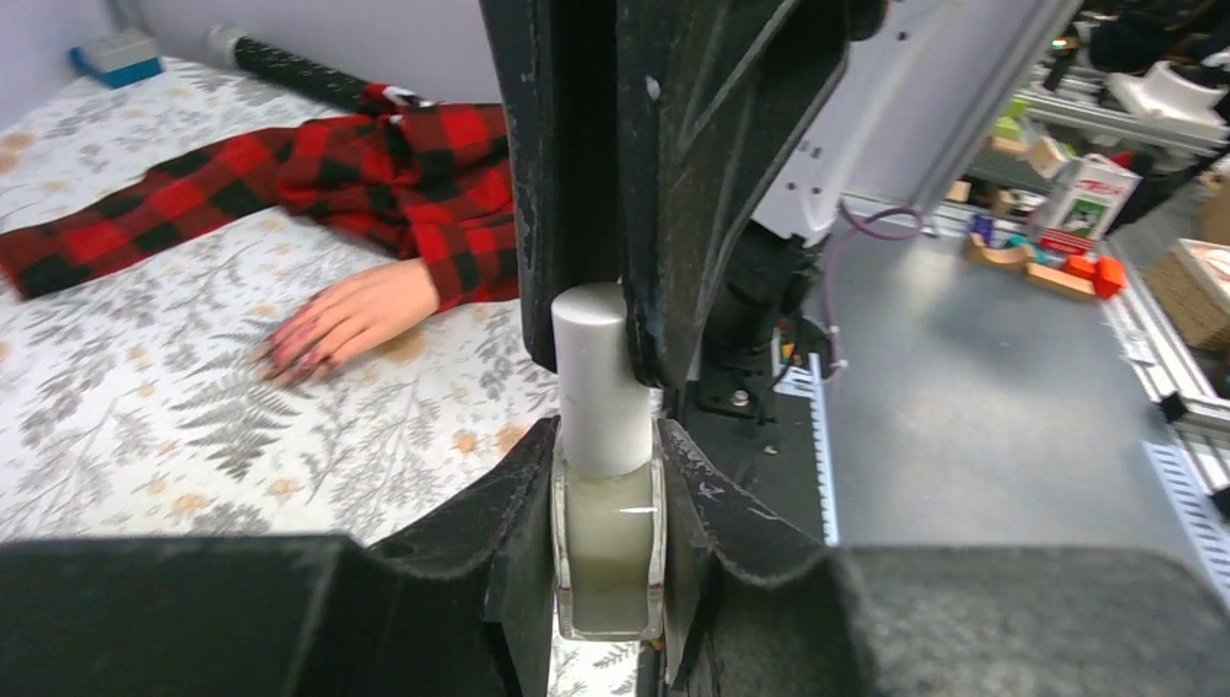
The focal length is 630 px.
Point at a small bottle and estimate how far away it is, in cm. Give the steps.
Pixel: (608, 511)
Edge pixels: (553, 462), (660, 462)
Apparent size = 660 - 553 = 107 px
Actual size ≈ 2.0 cm
Depth = focal length * actual size / apparent size = 630 * 2.0 / 107 = 11.8 cm
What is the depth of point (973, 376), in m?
0.64
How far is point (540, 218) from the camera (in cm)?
9.5
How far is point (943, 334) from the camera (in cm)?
67.2
